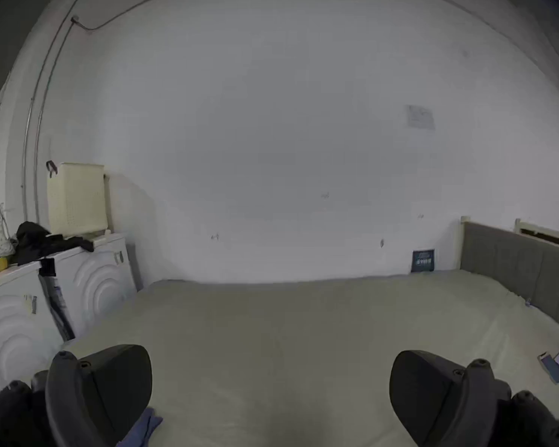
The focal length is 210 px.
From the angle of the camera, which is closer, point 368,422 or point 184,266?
point 368,422

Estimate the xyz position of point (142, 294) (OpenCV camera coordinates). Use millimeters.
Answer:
(-746, 367, 952)

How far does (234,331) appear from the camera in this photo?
652 mm

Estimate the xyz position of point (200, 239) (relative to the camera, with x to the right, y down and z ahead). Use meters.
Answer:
(-0.467, 0.086, 1.204)

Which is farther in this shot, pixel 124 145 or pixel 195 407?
pixel 124 145

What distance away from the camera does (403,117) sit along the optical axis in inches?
41.85

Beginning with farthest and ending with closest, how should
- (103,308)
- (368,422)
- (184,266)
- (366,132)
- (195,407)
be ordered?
1. (184,266)
2. (366,132)
3. (103,308)
4. (195,407)
5. (368,422)

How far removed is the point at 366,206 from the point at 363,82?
30.16 inches

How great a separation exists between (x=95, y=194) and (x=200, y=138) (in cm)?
78.4

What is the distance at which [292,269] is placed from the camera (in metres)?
1.185

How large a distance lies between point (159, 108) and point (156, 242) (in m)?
0.888

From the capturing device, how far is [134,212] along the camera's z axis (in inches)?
47.83

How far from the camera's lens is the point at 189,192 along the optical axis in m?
1.179

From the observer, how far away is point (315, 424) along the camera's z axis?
0.961 feet

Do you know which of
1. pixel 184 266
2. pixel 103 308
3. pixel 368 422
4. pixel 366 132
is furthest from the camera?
pixel 184 266

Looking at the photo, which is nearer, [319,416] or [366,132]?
[319,416]

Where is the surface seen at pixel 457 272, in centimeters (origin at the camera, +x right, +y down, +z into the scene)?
(107.8, 25.4, 97.3)

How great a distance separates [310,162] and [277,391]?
1.045 metres

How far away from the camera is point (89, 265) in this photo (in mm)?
776

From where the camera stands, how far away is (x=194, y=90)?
1.112 meters

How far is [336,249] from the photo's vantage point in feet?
3.802

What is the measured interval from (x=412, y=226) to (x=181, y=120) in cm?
152.6

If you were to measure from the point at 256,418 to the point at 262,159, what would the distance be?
44.01 inches
